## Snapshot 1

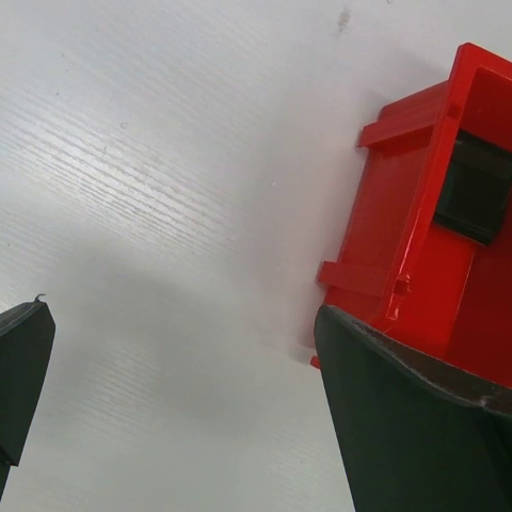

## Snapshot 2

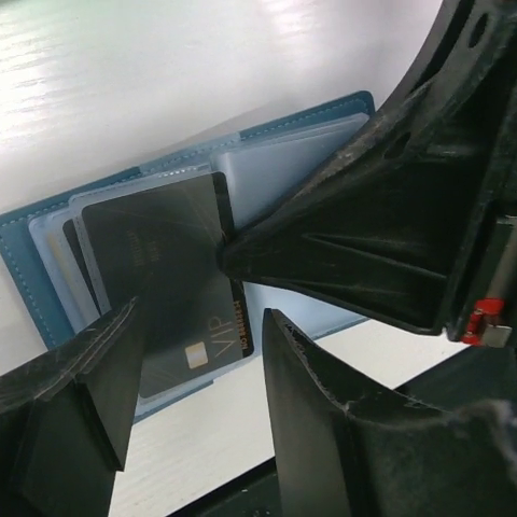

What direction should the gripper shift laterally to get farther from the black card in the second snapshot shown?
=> right
